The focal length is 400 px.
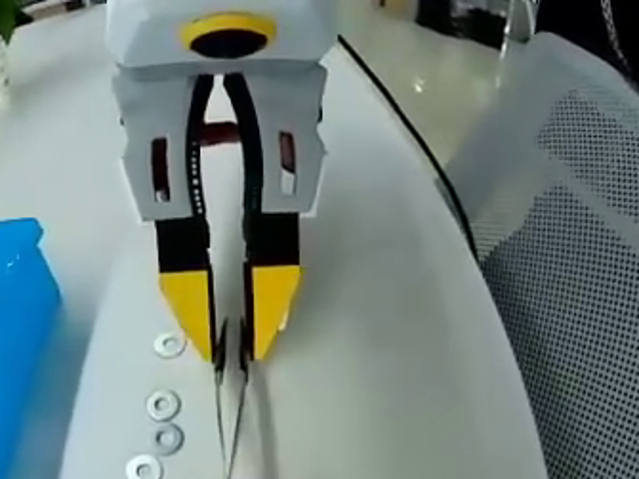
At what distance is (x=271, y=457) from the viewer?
0.152 m

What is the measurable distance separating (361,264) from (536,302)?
13.4 centimetres

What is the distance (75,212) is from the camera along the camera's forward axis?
26.0cm

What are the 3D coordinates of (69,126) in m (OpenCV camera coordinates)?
(-0.261, -0.136, 0.370)

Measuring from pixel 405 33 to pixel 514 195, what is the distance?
4556mm

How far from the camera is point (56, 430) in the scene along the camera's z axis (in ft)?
0.466

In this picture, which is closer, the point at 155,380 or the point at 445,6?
the point at 155,380

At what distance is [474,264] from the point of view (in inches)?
10.15

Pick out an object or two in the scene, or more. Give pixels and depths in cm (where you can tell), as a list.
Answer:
- mesh chair (636, 331)
- tweezers (226, 426): 16.0 cm
- washers (163, 405): 16.2 cm

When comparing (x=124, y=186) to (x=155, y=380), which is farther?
(x=124, y=186)

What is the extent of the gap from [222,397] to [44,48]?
37.64 inches

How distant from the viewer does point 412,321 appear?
217mm

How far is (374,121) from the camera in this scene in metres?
0.400

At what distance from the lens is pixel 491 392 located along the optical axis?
18.8 centimetres

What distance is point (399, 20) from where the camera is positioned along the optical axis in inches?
180.37

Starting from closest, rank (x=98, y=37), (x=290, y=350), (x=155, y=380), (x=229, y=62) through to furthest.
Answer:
(x=229, y=62) → (x=155, y=380) → (x=290, y=350) → (x=98, y=37)

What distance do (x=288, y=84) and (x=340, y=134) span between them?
0.720ft

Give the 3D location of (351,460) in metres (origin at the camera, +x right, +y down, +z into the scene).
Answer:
(0.018, 0.093, 0.155)
